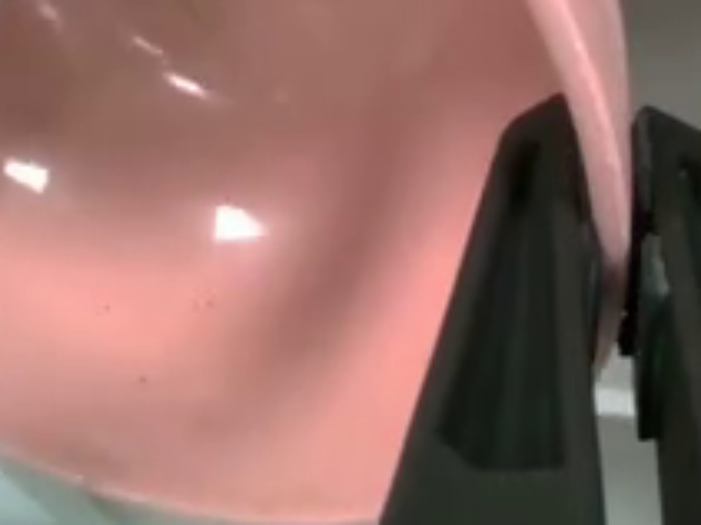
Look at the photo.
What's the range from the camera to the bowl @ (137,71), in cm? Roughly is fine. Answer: The estimated depth of the bowl @ (137,71) from the camera is 18 cm.
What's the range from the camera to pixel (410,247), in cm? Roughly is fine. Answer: The estimated depth of pixel (410,247) from the camera is 16 cm.
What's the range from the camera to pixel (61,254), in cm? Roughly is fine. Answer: The estimated depth of pixel (61,254) from the camera is 19 cm.
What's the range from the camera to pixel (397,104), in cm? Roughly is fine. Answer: The estimated depth of pixel (397,104) from the camera is 16 cm.
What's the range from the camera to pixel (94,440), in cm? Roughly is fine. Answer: The estimated depth of pixel (94,440) from the camera is 18 cm.
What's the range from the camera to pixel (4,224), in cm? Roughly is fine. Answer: The estimated depth of pixel (4,224) from the camera is 19 cm.
